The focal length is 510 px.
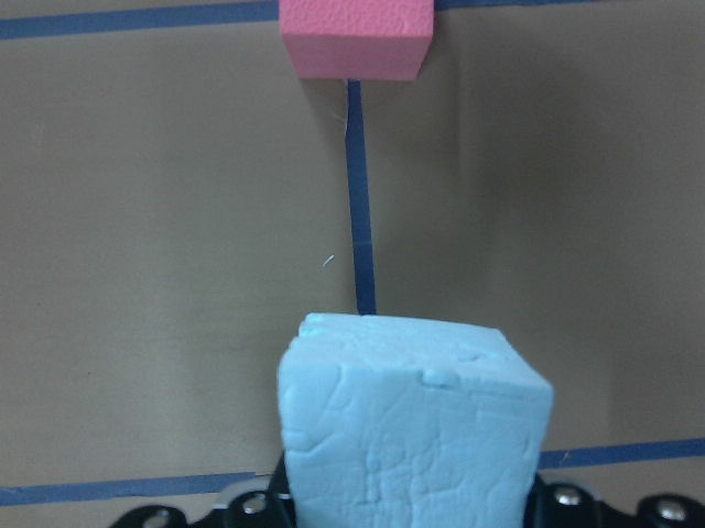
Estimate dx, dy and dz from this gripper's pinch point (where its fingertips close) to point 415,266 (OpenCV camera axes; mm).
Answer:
(19, -57, 104)

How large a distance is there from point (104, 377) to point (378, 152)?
0.606 ft

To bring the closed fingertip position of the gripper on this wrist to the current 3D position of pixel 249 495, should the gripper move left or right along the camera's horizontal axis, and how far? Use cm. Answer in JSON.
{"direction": "left", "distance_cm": 3.6}

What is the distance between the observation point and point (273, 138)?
258mm

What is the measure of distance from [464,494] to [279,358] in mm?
165

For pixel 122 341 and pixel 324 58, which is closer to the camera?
pixel 324 58

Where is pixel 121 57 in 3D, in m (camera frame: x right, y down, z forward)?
(-0.117, -0.104, 0.255)

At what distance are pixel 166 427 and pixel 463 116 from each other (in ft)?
0.732

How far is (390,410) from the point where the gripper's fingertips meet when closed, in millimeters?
51

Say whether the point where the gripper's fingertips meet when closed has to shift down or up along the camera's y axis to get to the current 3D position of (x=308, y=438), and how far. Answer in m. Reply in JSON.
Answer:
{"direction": "up", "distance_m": 0.018}

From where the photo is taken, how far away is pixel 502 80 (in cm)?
25.7

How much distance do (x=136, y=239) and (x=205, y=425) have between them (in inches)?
4.08

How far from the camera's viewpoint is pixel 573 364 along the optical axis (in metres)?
0.268

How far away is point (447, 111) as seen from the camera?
10.16 inches

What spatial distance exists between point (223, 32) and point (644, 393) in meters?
0.287

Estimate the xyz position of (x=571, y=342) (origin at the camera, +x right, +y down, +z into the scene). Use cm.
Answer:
(11.3, 4.0, 26.8)

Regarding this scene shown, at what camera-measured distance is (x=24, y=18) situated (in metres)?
0.253

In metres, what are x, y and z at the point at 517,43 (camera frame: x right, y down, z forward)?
(0.081, -0.112, 0.256)

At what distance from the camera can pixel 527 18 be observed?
0.836 feet

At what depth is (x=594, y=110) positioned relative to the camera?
0.848 feet

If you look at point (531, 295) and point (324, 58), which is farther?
point (531, 295)

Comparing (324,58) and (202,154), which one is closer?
(324,58)

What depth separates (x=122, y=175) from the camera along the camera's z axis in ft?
0.851

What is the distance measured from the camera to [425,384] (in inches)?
4.53

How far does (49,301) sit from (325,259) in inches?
5.70
